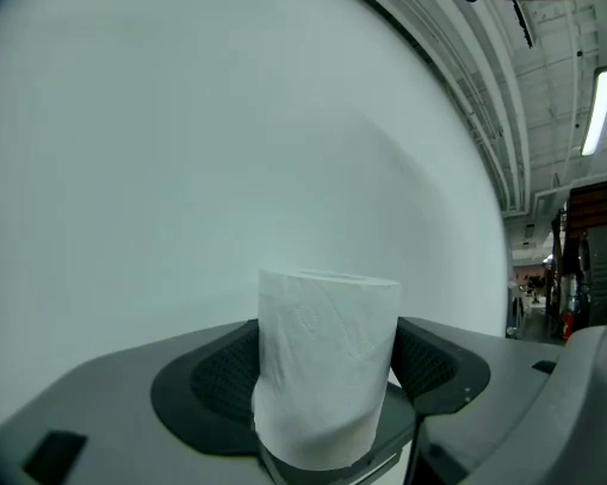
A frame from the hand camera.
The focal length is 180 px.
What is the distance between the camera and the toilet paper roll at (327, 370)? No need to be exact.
7 centimeters
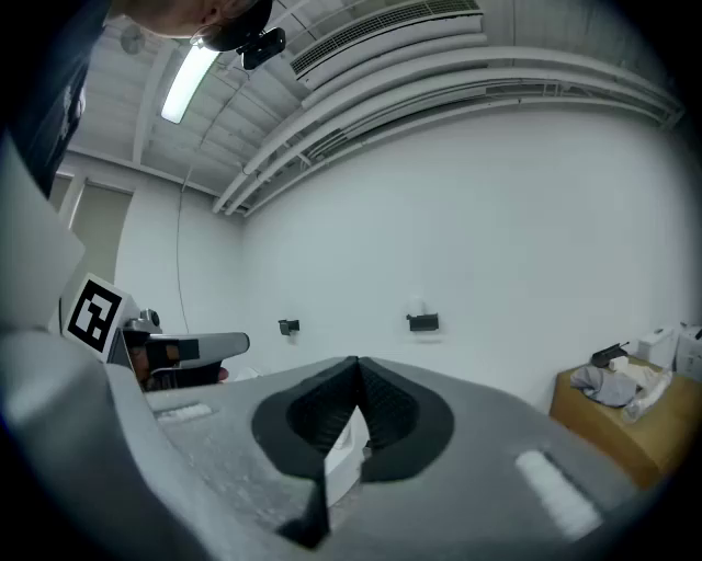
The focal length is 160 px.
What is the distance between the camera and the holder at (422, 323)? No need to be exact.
90 centimeters
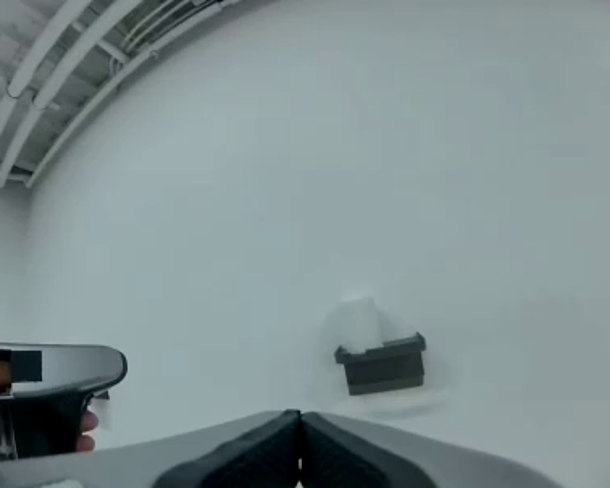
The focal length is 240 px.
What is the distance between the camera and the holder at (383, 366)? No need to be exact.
43 centimeters
